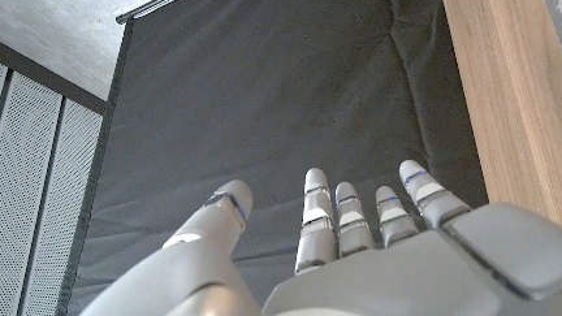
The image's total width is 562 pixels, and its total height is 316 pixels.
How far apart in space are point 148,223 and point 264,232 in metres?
0.276

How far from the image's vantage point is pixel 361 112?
0.535 m

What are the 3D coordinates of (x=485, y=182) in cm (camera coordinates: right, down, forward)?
(31.3, 3.4, 40.5)

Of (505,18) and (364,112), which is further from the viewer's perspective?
(364,112)

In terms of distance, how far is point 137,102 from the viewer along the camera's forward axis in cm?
83.1

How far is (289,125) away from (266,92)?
4.13 inches

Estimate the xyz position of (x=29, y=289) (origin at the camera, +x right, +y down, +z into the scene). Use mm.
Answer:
(-872, 429, 1104)

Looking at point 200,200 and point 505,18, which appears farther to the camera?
point 200,200

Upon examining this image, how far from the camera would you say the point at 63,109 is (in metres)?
1.365

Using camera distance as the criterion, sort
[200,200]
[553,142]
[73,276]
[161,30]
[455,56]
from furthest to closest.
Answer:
[161,30]
[73,276]
[200,200]
[455,56]
[553,142]

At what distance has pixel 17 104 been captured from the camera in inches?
49.19

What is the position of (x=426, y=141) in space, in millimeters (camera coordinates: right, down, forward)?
(246, -26, 465)

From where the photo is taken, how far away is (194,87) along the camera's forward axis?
2.493 feet

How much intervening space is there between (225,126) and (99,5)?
0.759 m

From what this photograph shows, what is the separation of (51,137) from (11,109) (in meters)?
0.138

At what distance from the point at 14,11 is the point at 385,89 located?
1.299m

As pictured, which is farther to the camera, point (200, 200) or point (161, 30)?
point (161, 30)

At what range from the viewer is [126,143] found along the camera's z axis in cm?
77.9

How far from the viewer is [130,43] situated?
96.2 centimetres

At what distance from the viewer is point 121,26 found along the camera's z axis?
115.5 cm

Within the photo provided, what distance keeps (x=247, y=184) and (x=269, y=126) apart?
0.119 m

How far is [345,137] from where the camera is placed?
1.735 feet

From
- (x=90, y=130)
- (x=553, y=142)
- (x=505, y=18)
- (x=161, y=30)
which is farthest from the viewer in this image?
(x=90, y=130)
